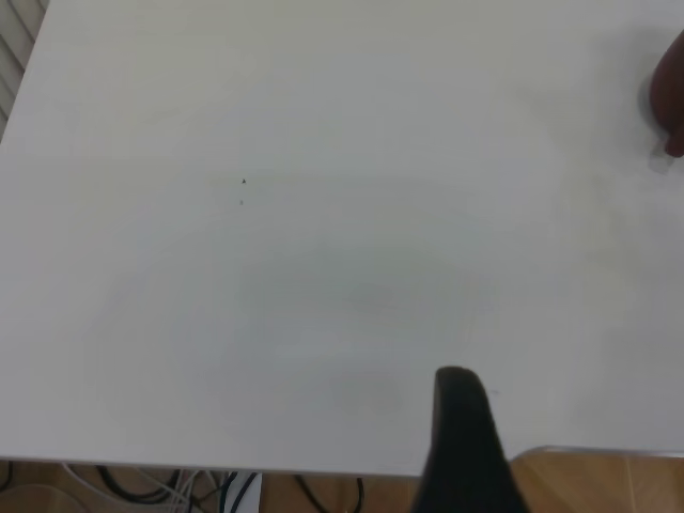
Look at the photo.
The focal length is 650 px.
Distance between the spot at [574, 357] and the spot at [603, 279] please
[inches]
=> My estimate is 2.8in.
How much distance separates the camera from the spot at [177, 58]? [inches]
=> Its depth is about 24.5in.
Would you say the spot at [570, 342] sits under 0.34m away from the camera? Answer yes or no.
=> No
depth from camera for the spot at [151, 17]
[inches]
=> Roughly 25.4in from the viewpoint.
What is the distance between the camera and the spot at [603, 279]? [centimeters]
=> About 51.3cm from the camera.
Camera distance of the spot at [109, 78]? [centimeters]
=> Close to 61.4cm.
